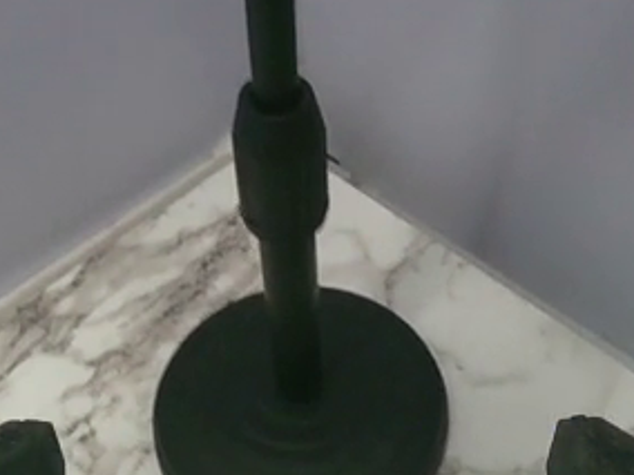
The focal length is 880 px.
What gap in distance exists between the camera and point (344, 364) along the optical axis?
0.324 metres

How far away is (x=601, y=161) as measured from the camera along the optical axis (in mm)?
348

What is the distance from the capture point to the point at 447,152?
0.414 m

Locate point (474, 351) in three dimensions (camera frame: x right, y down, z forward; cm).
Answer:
(6.3, 4.6, 34.7)

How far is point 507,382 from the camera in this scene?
0.336m

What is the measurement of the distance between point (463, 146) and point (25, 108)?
188mm

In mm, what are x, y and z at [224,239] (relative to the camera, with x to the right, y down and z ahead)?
(-41, 2, 392)

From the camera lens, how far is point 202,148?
43.4cm

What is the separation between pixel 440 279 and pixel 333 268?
4.6cm

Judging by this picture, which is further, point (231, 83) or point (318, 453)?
point (231, 83)

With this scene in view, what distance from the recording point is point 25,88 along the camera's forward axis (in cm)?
34.3

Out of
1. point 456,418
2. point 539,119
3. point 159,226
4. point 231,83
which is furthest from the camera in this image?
point 231,83

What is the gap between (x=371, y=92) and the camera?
431mm

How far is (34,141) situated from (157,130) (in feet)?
0.211

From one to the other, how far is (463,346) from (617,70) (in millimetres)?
119

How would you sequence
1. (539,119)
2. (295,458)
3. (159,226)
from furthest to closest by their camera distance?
1. (159,226)
2. (539,119)
3. (295,458)

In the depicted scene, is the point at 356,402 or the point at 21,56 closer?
the point at 356,402

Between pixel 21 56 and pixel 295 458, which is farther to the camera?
pixel 21 56

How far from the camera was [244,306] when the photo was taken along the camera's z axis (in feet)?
1.140

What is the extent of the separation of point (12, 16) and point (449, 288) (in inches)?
7.80

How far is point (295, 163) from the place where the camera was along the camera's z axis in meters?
0.225

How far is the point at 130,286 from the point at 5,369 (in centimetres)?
6.1

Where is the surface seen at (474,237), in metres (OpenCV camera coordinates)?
(0.076, 0.001, 0.426)
